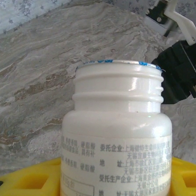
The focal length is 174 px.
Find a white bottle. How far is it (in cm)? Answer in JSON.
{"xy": [117, 108], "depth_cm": 5.8}
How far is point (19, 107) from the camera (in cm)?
32.3
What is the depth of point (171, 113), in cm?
34.1
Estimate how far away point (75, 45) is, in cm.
45.7
